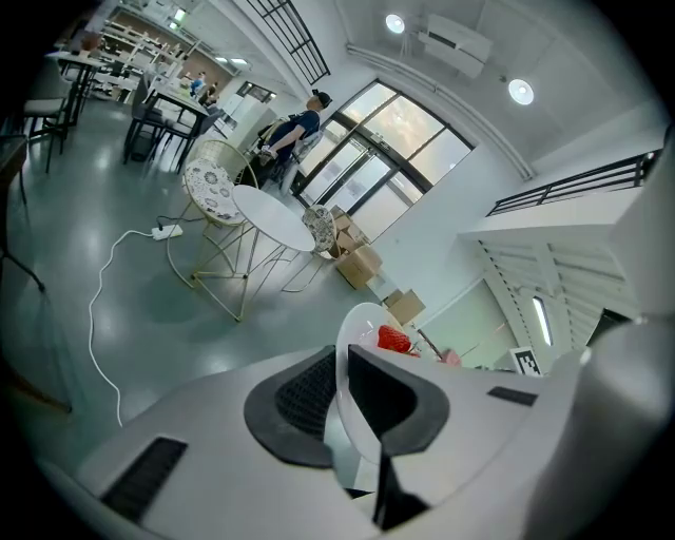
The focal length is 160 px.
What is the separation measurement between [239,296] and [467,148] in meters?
5.507

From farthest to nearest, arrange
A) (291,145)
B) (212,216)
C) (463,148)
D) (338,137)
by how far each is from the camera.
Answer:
(338,137), (463,148), (291,145), (212,216)

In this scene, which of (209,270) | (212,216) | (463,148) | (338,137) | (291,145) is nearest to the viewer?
(212,216)

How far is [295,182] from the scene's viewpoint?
4322 mm

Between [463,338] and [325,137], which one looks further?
[325,137]

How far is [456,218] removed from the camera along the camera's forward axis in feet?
10.041

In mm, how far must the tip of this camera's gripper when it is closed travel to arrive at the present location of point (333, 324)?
1650

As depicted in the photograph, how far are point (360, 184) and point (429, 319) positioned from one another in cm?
384.8

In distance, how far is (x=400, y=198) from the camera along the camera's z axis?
142.13 inches

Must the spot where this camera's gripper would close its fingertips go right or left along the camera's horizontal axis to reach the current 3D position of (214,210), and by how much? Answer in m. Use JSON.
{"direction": "left", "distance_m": 0.624}

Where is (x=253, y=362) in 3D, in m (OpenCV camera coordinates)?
(-0.487, 0.533, 0.777)

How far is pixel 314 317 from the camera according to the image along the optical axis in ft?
4.954

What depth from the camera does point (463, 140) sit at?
110.32 inches

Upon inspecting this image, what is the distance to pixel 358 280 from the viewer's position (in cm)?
286.0

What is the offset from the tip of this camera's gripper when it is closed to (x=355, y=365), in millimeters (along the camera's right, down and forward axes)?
(3, 10, -14)

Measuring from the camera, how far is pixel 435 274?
3.388 m

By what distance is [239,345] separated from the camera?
787 mm

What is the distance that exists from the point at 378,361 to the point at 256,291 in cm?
125.7

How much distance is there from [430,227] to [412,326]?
95.08 inches

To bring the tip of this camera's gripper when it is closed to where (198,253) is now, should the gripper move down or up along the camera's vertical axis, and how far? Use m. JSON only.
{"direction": "up", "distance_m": 0.167}

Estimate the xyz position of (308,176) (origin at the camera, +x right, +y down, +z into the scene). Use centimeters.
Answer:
(-86.3, -265.4, 415.3)

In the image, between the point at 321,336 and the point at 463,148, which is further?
the point at 463,148

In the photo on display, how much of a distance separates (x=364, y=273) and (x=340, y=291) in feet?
2.193

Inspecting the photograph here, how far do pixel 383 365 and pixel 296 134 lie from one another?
1710 mm

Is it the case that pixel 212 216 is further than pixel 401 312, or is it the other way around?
pixel 401 312

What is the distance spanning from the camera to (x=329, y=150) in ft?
12.879

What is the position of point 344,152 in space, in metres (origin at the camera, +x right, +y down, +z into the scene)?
(0.153, -3.207, 3.803)
